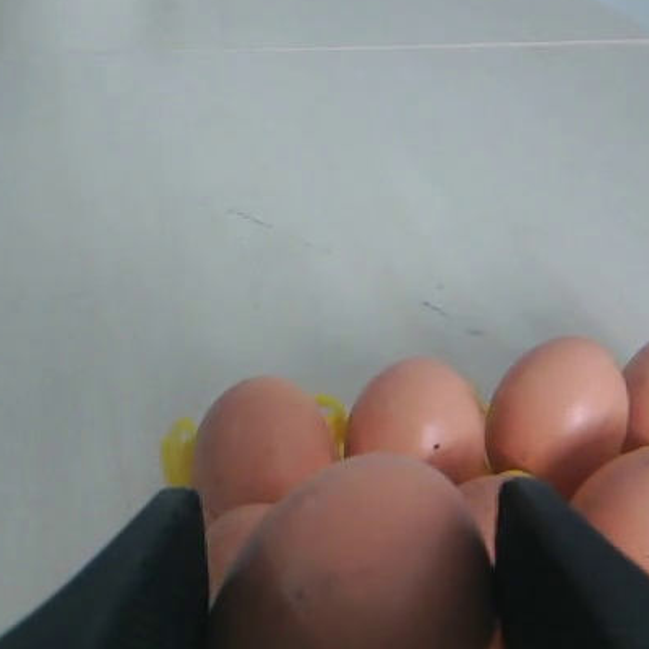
The brown egg located at (x=352, y=620) within 1.6 inches of the fingers' ends?
yes

